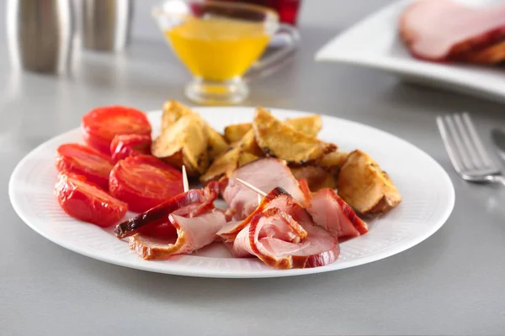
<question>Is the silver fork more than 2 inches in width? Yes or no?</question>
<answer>no</answer>
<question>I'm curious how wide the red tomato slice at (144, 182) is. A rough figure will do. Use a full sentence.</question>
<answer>The red tomato slice at (144, 182) measures 2 inches across.</answer>
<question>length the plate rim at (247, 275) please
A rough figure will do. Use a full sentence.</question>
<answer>The longest side of the plate rim at (247, 275) is approximately 9 inches.</answer>
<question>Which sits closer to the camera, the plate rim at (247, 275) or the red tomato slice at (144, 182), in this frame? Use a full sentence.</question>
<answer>Of the plate rim at (247, 275) and the red tomato slice at (144, 182), the one in front from the camera's view is the plate rim.</answer>
